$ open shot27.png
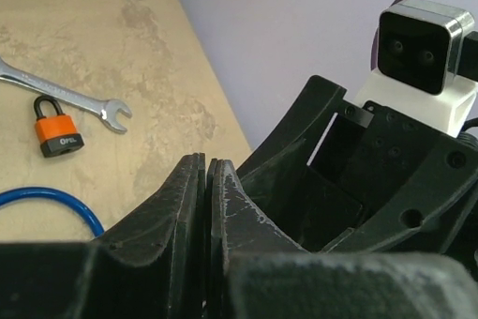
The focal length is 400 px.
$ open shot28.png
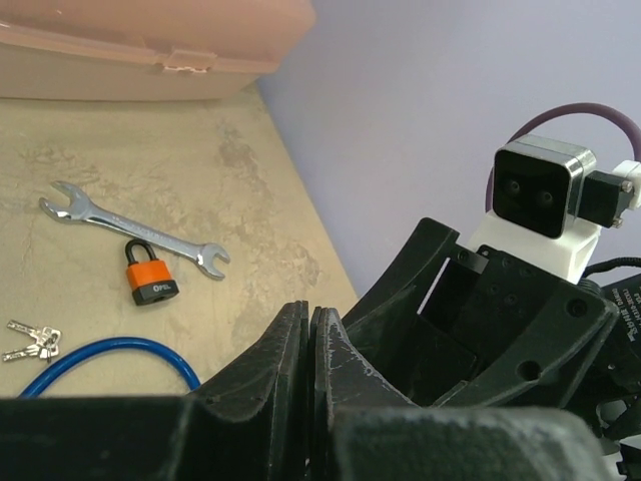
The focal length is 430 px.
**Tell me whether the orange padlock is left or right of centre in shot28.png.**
Left.

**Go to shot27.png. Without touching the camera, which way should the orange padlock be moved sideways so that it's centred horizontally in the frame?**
Right.

